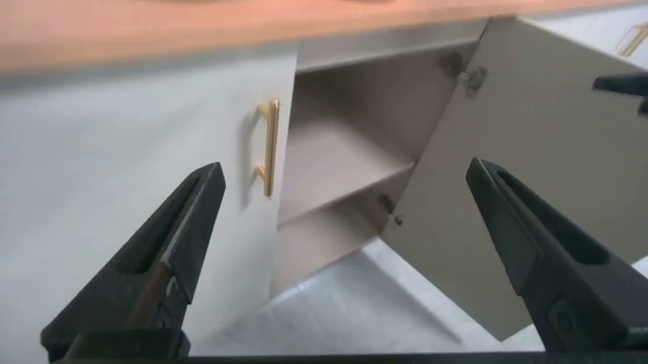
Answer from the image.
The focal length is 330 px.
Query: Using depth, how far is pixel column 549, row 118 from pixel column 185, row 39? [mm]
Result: The distance is about 541 mm.
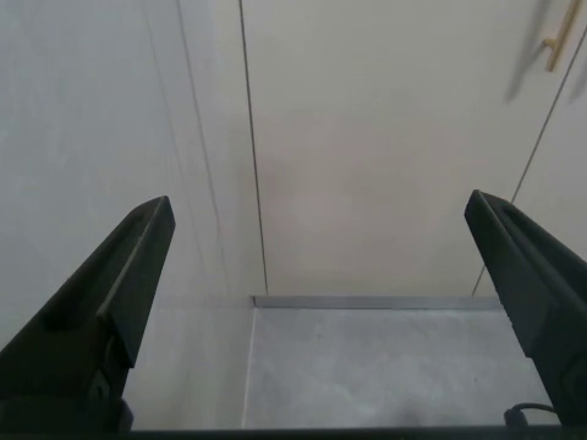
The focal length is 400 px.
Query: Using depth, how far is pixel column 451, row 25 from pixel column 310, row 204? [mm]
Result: The distance is about 297 mm.
